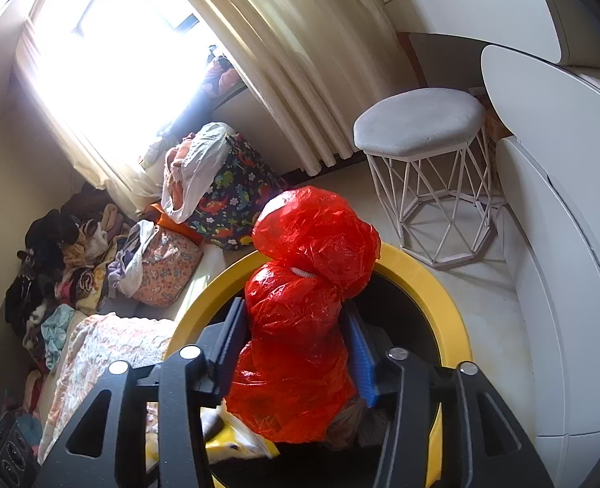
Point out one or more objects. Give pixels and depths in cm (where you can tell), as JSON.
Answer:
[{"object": "crumpled red plastic bag", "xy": [303, 334], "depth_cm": 9.7}, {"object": "white wire stool", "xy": [420, 119]}]

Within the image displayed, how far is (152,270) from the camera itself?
122.5 centimetres

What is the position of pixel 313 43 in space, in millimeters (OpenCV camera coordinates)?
(62, -801, 755)

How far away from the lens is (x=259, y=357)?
101mm

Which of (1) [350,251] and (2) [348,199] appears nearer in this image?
(1) [350,251]

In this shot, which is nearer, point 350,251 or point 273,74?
point 350,251

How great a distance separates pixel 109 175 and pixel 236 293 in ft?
5.509

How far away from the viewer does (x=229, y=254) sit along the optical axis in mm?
1343

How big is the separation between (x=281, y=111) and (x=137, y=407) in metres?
1.081

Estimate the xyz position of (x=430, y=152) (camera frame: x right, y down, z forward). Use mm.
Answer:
(255, -178, 414)

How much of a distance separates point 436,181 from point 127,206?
6.257ft

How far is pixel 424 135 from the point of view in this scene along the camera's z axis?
41.1 centimetres

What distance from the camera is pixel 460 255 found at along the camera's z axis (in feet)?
2.083

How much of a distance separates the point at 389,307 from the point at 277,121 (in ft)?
3.238

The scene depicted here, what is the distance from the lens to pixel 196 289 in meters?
1.307

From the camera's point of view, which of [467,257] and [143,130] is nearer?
[467,257]

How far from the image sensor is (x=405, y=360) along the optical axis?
7.1 centimetres

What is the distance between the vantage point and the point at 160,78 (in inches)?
45.83
